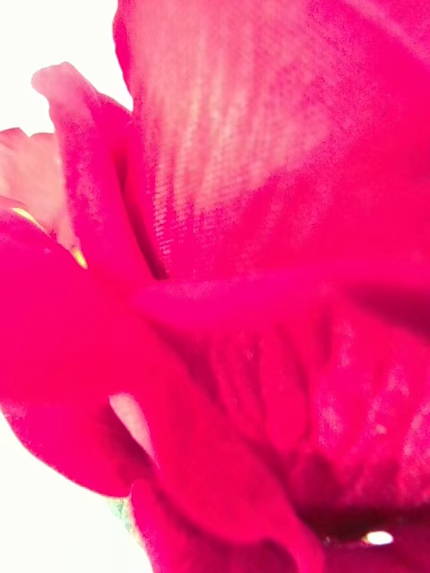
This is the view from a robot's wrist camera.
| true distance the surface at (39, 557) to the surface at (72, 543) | 29 mm |
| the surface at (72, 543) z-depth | 263 mm |
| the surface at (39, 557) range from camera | 266 mm |
